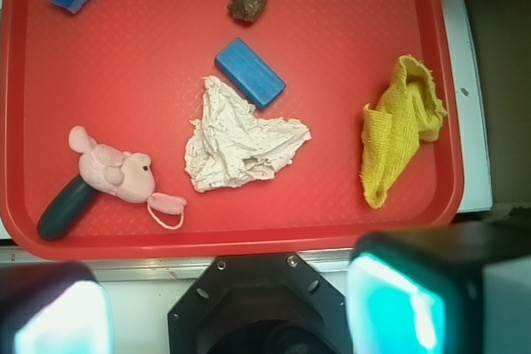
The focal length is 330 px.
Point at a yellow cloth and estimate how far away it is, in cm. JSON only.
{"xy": [400, 125], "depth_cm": 26.5}
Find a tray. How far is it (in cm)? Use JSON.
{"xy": [348, 10], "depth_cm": 30.7}
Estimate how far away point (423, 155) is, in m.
0.298
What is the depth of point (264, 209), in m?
0.290
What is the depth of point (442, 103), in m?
0.288
